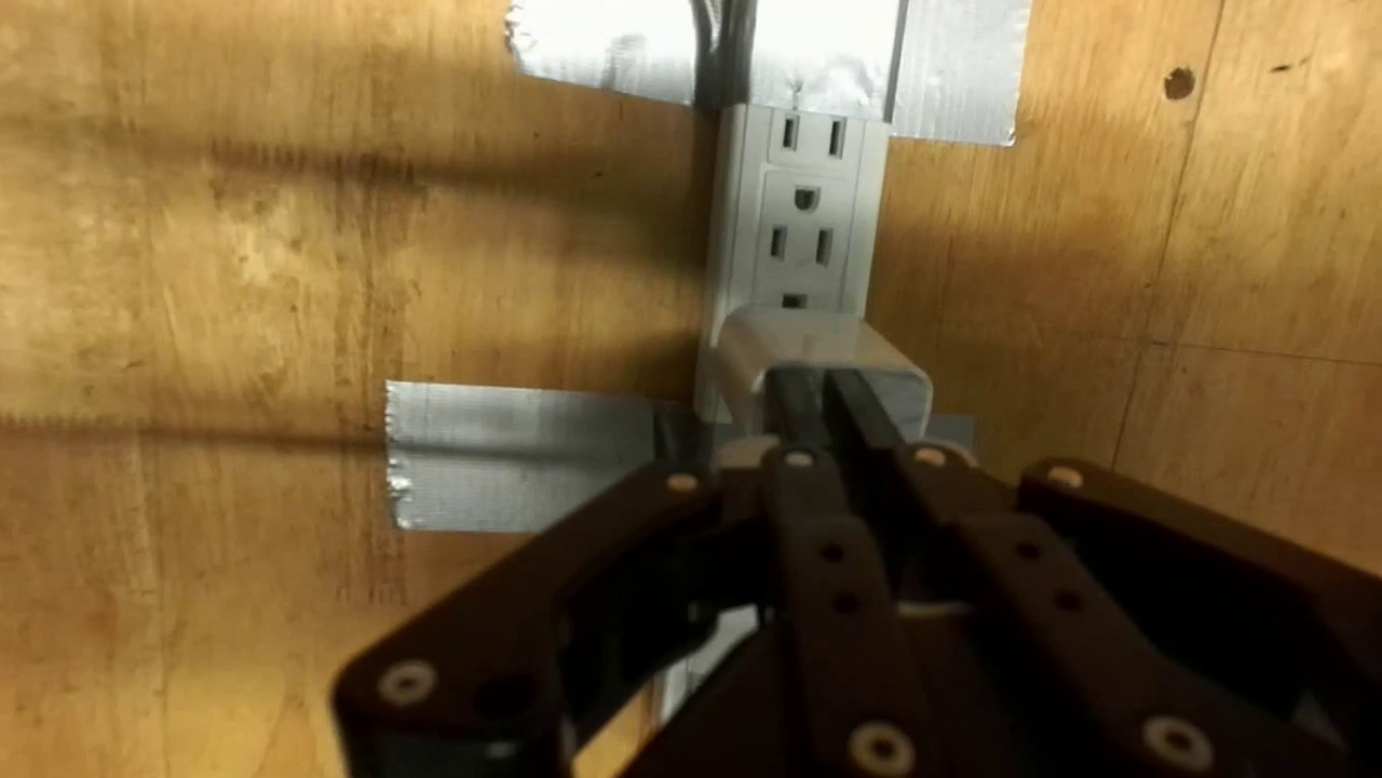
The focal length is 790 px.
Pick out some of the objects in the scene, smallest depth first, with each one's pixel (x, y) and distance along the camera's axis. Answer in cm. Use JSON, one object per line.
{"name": "silver duct tape", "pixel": [835, 57], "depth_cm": 20.9}
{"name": "white power strip", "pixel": [796, 203], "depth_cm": 22.0}
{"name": "silver duct tape", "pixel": [960, 62], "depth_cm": 24.0}
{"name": "silver duct tape", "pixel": [472, 458], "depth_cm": 24.7}

